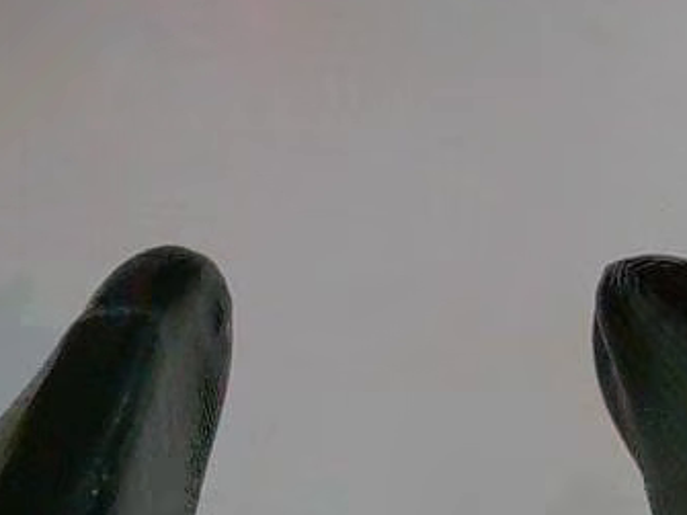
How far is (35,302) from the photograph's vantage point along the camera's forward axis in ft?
0.858

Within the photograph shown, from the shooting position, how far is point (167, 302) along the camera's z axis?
0.083 meters

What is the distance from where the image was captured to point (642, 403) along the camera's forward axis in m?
0.091

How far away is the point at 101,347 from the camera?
7.4 cm

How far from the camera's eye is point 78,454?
0.063 metres

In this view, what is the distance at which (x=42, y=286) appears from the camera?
268 mm

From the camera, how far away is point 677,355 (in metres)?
0.081

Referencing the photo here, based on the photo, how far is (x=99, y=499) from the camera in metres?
0.061
